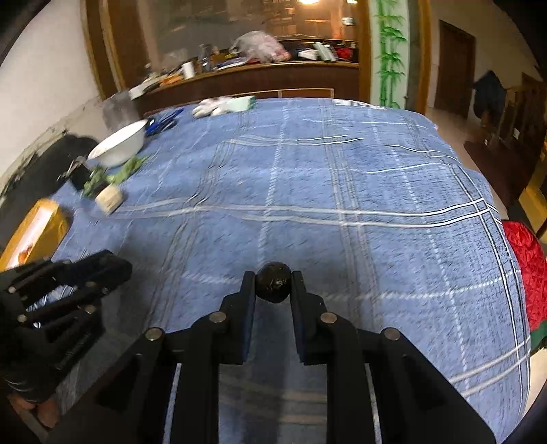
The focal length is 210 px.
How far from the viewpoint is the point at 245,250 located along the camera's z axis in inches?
6.71

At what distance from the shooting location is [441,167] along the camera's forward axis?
0.187m

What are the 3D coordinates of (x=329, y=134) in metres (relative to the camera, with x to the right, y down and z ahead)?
(0.090, -0.141, 0.294)

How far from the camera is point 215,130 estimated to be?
0.353 m

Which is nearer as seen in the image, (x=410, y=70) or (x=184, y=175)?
(x=184, y=175)

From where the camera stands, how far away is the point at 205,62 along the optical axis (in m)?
0.733

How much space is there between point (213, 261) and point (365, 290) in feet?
0.391

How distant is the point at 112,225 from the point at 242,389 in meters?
0.238

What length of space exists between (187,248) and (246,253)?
0.185 feet

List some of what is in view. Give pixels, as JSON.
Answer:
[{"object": "red quilted cloth", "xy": [527, 273]}]

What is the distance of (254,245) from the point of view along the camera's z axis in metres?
0.172

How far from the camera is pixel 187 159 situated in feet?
0.954

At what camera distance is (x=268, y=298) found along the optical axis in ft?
0.357

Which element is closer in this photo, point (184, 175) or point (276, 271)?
point (276, 271)

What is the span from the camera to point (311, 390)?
0.309 ft

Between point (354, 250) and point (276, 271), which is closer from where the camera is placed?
point (276, 271)

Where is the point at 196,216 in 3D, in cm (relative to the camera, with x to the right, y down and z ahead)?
(-7.5, -0.9, 20.4)

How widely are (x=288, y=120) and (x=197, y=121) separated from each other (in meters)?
0.212
